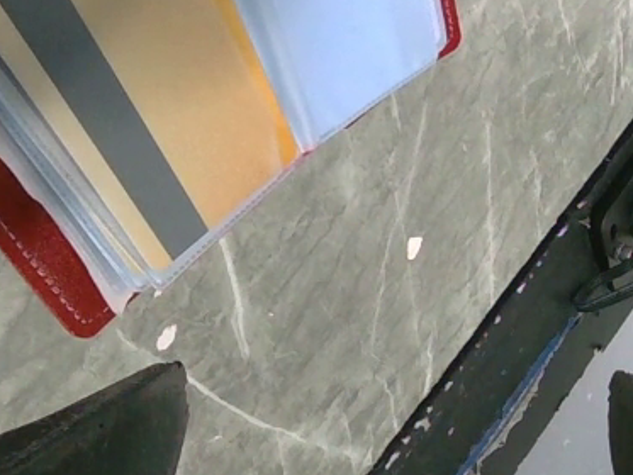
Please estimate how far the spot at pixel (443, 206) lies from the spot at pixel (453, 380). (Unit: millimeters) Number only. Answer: 94
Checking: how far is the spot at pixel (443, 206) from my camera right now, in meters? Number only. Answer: 0.290
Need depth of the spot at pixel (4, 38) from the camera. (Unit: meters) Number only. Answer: 0.159
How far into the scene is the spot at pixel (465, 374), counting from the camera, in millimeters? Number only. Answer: 344
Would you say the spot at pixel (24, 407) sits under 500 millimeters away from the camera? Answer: Yes.
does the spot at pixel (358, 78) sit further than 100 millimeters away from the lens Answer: Yes.
